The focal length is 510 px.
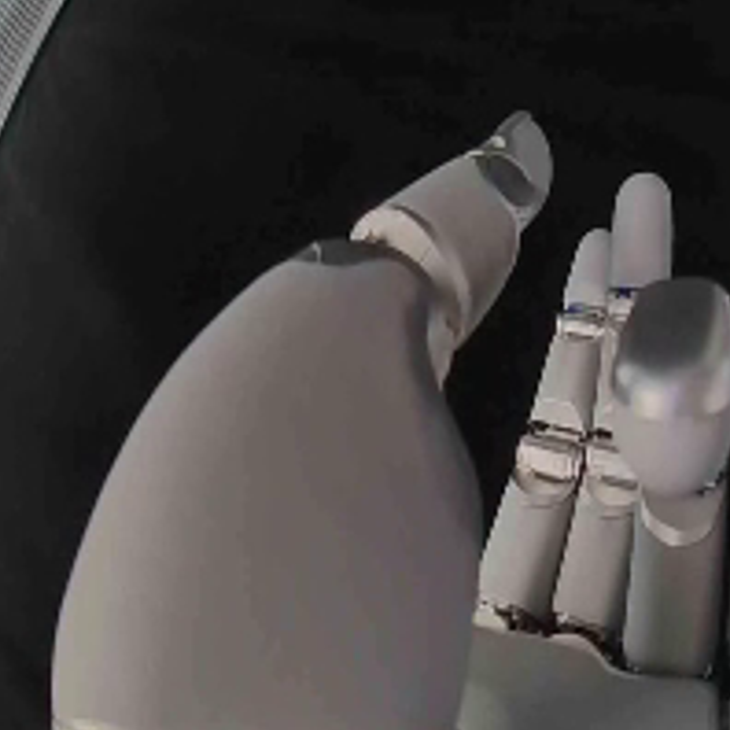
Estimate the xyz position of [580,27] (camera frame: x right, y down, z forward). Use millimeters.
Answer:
(322, -421, 662)

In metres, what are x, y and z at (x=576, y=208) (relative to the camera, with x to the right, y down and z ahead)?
(0.276, -0.166, 0.610)

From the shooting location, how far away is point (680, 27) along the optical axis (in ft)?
1.98

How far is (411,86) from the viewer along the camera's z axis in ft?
2.44

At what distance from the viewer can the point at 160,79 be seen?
38.64 inches

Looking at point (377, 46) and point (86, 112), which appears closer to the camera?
point (377, 46)

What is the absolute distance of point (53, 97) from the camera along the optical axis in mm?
1156

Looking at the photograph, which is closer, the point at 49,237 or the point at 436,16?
the point at 436,16

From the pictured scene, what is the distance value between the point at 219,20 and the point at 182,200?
1.159 ft

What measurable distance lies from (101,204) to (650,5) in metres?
1.06

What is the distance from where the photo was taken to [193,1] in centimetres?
101.1

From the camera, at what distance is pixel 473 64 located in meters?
0.71

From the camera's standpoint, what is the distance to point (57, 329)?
92.9cm

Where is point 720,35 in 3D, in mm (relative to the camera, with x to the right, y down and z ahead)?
(532, -410, 578)

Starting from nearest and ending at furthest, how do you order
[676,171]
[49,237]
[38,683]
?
[676,171]
[38,683]
[49,237]

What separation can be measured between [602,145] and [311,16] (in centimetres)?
56.8

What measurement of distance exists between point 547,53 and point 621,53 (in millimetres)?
114

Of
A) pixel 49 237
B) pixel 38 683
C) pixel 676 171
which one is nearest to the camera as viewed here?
pixel 676 171

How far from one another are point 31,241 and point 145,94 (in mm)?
383

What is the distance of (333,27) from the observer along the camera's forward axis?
83.0cm

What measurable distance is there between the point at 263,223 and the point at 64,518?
557 mm

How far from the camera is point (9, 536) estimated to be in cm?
87.4

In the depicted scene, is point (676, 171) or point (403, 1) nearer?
point (676, 171)
